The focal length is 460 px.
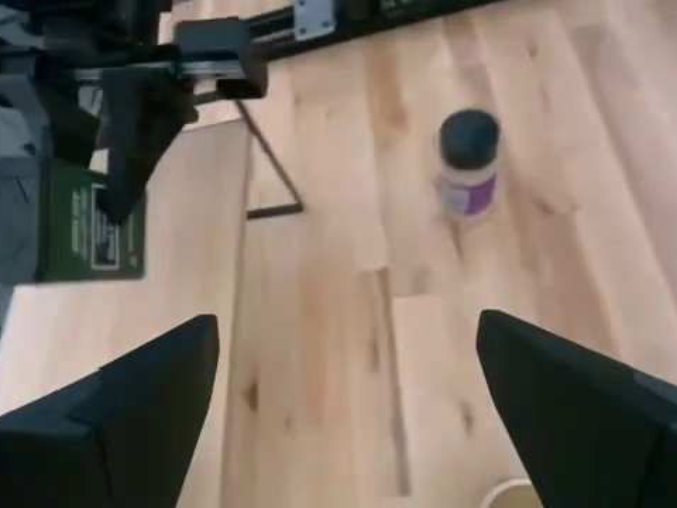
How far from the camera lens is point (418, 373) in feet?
1.302

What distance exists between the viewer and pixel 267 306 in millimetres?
456

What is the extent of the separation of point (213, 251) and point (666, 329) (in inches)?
13.90

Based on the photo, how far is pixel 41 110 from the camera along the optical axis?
0.228m

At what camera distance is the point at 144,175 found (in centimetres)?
24.3

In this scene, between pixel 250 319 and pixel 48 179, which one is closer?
pixel 48 179

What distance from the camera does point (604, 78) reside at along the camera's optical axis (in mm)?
479

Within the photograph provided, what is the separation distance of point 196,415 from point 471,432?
0.328m

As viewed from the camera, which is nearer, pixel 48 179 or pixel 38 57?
pixel 48 179

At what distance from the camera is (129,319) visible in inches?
12.25

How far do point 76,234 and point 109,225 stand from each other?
23mm

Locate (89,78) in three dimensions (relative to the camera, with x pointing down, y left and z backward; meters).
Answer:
(-0.098, 0.138, -0.244)

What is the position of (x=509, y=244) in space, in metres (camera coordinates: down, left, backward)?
(-0.008, -0.156, -0.427)

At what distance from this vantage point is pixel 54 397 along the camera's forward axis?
0.205 feet

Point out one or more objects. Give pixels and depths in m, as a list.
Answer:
- tin [89,223]: 0.215 m
- dark-lidded jar [467,161]: 0.356 m

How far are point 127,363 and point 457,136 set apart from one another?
0.327m

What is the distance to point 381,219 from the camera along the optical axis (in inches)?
18.44

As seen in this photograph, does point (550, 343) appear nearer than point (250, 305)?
Yes
